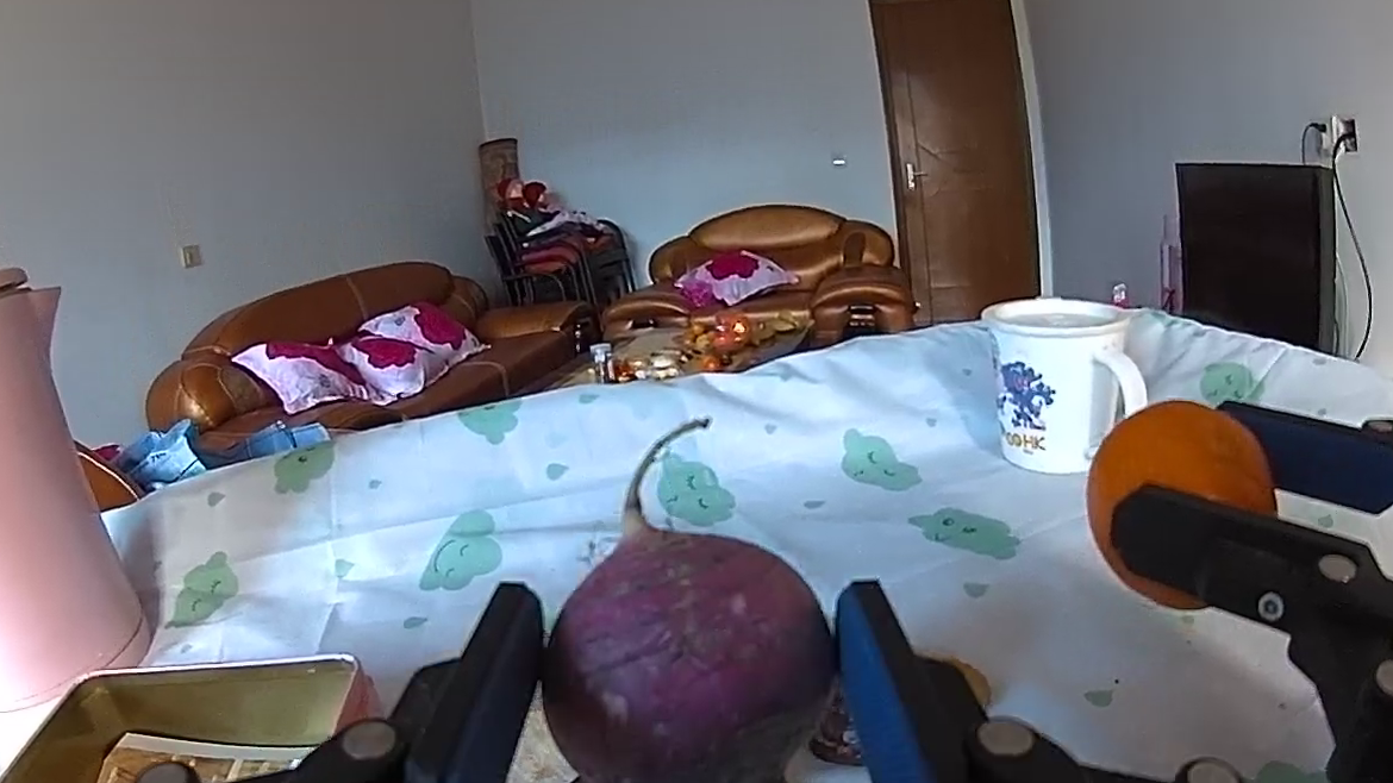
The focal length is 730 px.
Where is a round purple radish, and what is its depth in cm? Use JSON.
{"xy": [692, 655], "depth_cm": 10.2}
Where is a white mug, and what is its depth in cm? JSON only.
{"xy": [1068, 376], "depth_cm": 39.1}
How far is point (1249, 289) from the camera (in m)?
1.37
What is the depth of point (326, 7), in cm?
306.1
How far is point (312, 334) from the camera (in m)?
2.68
